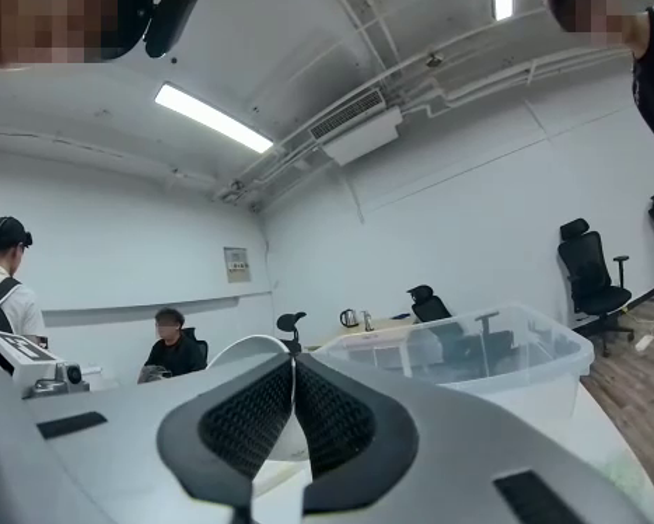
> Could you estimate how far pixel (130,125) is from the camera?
1.42 m
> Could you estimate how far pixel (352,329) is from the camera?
2.44 m
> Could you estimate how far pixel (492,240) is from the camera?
2.12 m
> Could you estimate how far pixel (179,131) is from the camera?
1.80 m
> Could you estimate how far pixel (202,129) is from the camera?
1.92 m
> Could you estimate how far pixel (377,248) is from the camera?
2.76 m
